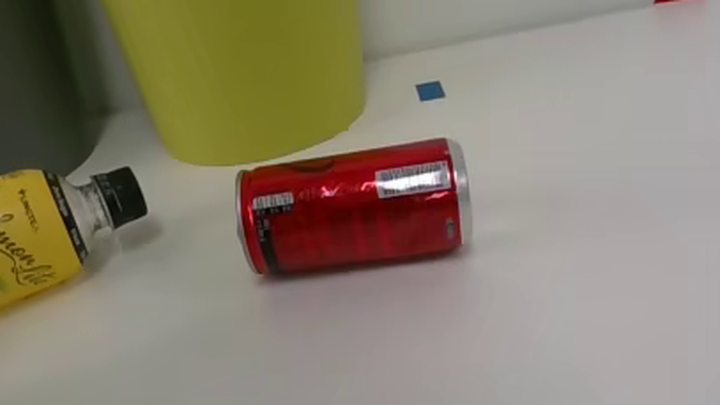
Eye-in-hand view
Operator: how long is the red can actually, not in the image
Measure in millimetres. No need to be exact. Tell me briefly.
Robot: Approximately 103 mm.
